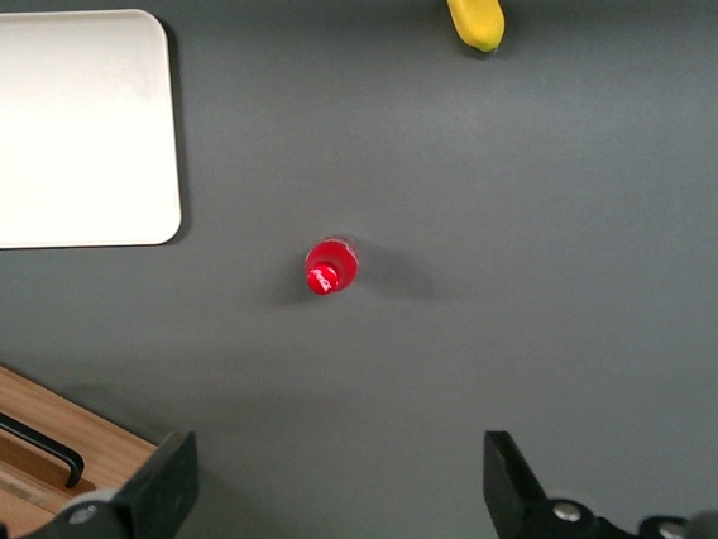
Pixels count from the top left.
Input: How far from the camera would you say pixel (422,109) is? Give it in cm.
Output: roughly 57.3cm
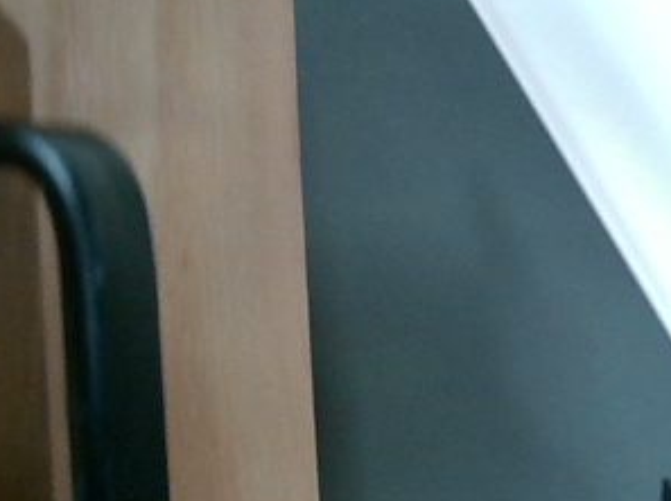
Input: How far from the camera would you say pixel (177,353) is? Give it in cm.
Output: roughly 18.5cm
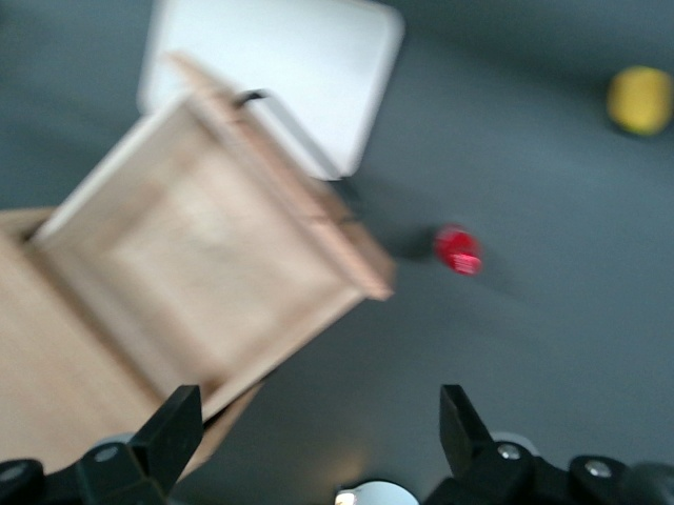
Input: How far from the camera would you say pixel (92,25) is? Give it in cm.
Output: roughly 66.7cm
